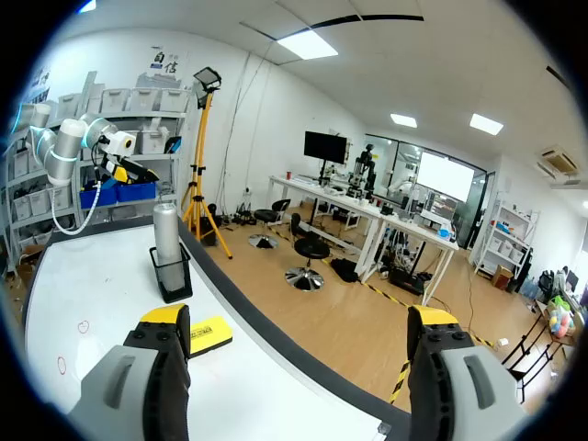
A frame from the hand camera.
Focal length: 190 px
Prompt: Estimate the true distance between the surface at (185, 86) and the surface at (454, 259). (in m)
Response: around 5.139 m

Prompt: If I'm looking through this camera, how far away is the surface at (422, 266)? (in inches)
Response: around 100.6 in

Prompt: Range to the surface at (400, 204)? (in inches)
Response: around 115.7 in

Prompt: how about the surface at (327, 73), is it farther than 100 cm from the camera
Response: yes

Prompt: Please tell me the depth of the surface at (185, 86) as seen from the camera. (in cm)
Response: around 139.7 cm

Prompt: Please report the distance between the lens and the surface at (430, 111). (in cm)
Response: around 264.8 cm

